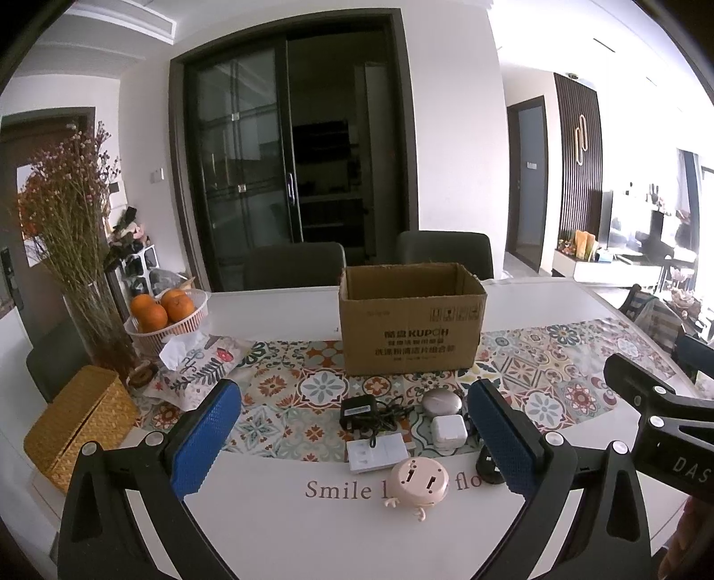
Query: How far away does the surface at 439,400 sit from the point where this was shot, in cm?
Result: 36.7 cm
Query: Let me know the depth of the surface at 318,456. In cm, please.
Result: 33.0 cm
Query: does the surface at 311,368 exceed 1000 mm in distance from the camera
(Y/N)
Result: N
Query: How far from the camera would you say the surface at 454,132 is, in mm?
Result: 1289 mm
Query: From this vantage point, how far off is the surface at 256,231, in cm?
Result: 173.3 cm
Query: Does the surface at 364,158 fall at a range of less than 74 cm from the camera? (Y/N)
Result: N
